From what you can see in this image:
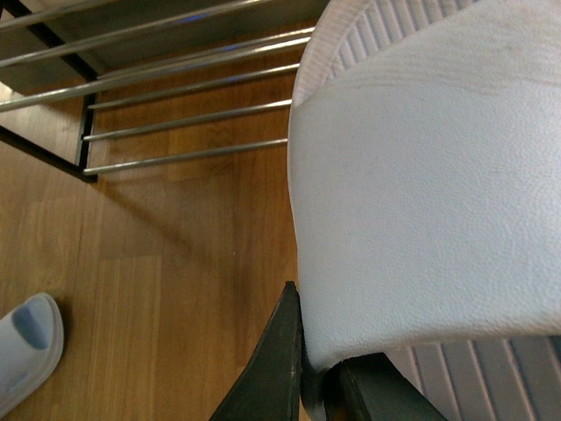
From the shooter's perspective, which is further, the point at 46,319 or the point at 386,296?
the point at 46,319

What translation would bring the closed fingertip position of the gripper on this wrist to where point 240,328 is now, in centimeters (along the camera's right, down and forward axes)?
(-6.6, 14.2, 40.2)

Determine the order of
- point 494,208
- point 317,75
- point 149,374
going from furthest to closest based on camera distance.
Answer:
point 149,374 > point 317,75 > point 494,208

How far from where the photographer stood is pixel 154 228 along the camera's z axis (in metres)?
0.58

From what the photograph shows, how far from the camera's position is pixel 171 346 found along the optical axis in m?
0.52

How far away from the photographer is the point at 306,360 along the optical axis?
7.2cm

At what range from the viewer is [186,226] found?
0.57m

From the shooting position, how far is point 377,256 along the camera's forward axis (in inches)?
2.55

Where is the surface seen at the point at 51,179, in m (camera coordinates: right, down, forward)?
(-0.435, -0.067, 0.656)

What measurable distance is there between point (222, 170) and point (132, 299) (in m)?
0.25

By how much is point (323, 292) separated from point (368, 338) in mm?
13

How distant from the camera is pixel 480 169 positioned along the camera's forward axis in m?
0.06

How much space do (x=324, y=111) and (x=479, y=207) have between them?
0.140 feet

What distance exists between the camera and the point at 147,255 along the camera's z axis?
22.38 inches

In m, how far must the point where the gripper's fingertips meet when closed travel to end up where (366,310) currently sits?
0.04

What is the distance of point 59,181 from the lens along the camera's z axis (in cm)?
65.0

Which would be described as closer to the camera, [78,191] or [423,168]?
[423,168]

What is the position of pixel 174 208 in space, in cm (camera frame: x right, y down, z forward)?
(-17.7, -1.0, 58.3)

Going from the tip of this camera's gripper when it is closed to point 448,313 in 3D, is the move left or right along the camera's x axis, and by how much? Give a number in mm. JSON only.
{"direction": "right", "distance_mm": 20}

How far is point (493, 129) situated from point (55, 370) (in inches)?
26.50

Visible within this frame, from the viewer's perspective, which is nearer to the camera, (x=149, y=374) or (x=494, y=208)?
(x=494, y=208)

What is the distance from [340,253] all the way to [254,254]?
0.47 m

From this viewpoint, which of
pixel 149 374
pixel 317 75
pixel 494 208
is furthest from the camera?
pixel 149 374

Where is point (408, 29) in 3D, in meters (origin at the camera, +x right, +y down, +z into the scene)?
(0.035, -0.051, 0.095)

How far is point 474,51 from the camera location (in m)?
0.07

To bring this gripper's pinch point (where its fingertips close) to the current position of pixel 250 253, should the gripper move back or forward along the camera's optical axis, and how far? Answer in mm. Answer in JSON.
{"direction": "forward", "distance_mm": 432}
